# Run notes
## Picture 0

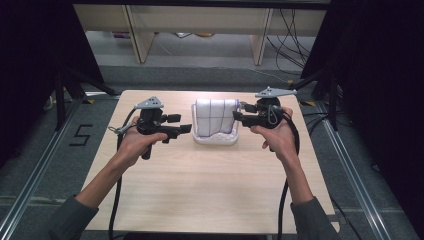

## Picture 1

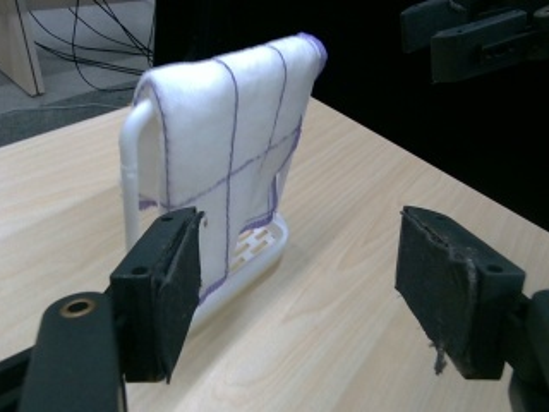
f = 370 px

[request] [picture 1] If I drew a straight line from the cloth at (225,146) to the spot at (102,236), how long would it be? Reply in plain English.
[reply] Close to 19.6 centimetres.
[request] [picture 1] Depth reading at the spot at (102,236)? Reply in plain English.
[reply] About 33.3 centimetres from the camera.
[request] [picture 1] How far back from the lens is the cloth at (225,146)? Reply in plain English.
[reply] I'd estimate 19.8 centimetres.
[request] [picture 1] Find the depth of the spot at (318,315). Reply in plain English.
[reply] About 32.4 centimetres from the camera.
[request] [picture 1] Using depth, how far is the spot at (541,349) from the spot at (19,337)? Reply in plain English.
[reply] That's roughly 30.5 centimetres.
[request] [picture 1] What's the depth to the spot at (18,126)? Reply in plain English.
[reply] It's 131.9 centimetres away.
